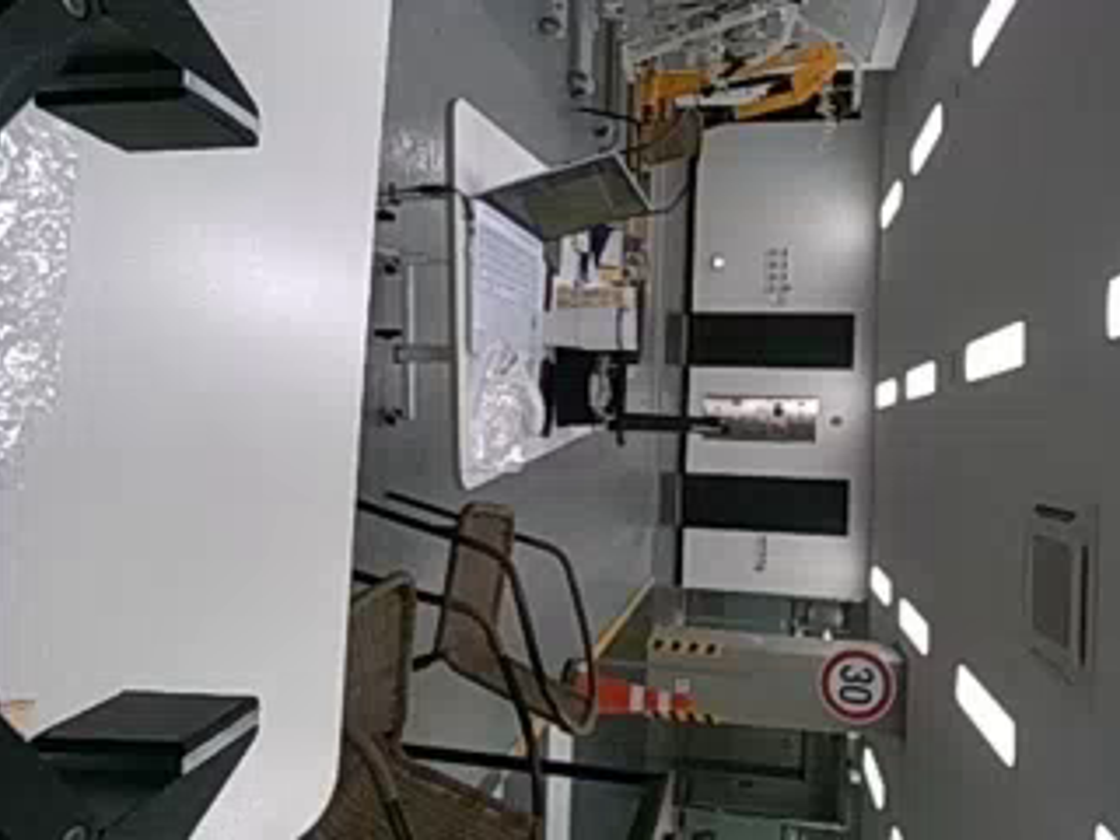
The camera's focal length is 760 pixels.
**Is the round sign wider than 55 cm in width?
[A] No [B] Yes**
[A]

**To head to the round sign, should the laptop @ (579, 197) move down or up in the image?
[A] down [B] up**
[A]

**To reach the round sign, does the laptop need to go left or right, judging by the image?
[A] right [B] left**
[A]

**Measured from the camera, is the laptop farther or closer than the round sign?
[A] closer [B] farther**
[A]

